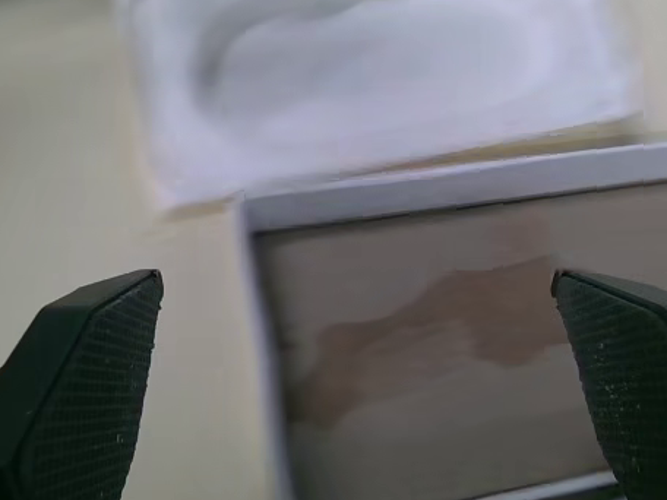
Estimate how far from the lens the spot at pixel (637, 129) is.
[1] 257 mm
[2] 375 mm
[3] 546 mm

1

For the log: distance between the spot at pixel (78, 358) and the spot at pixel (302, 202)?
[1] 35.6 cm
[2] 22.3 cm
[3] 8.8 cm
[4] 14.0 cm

4

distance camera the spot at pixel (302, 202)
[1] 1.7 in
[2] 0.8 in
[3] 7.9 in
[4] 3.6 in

3

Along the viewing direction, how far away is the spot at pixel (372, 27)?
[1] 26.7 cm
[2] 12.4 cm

1

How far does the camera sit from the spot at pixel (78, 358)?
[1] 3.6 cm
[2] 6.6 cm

2

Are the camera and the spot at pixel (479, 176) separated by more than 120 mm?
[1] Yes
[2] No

1

